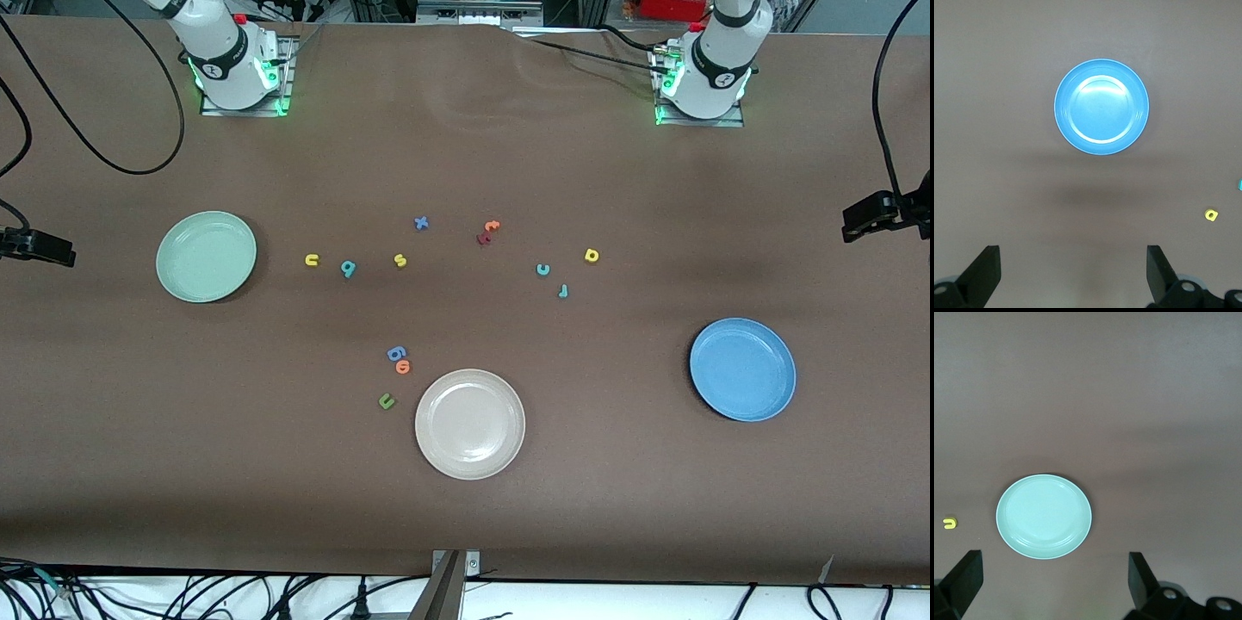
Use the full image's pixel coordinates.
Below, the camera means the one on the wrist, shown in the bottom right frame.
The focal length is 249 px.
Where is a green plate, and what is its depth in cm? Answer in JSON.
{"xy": [1044, 515], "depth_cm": 53.7}
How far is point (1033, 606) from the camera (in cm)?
61.3
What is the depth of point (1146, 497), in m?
0.543
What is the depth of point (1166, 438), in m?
0.507
